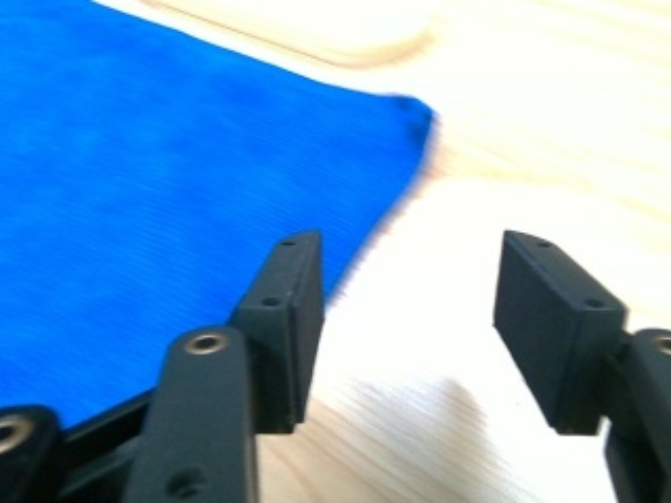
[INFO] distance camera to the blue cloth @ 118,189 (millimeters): 170
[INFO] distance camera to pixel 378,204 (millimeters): 157
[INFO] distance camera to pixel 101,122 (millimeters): 194
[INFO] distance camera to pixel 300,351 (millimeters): 79
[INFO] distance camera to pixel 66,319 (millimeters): 140
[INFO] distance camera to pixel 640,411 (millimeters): 59
